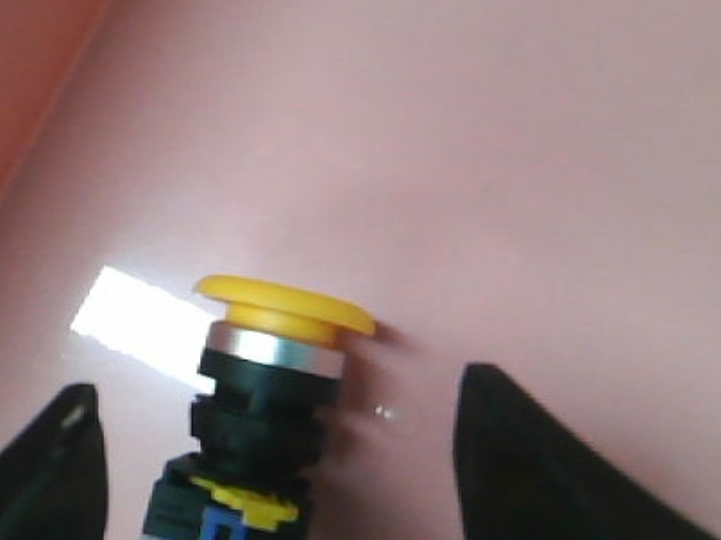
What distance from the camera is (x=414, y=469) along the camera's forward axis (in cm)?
20.2

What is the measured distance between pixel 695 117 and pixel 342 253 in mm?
89

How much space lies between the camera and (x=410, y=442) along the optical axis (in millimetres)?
203

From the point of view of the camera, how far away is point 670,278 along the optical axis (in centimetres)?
21.0

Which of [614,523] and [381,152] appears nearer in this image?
[614,523]

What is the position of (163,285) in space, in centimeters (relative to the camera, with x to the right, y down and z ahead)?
(-4.6, 0.4, 20.5)

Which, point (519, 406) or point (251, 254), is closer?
point (519, 406)

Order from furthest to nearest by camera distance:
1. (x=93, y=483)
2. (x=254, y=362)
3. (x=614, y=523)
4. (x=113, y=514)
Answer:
(x=113, y=514)
(x=254, y=362)
(x=93, y=483)
(x=614, y=523)

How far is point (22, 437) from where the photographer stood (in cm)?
9.5

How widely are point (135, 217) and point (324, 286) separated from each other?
4.8 centimetres

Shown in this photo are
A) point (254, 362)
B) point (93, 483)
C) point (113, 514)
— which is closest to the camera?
point (93, 483)

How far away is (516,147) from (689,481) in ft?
0.269

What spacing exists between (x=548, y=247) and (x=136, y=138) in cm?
10.1

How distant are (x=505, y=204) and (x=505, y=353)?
34 mm

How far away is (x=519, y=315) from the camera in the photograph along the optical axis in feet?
0.680

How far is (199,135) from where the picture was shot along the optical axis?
0.691 ft

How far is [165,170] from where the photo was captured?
8.22 inches

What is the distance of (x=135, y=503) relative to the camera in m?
0.199

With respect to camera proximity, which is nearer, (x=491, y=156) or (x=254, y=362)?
(x=254, y=362)

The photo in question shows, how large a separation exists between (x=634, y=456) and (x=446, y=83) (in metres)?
0.094

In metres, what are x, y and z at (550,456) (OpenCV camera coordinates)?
(0.019, 0.019, 0.093)

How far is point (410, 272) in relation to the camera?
0.208 meters

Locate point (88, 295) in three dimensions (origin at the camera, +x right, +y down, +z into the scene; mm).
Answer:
(-64, 6, 203)
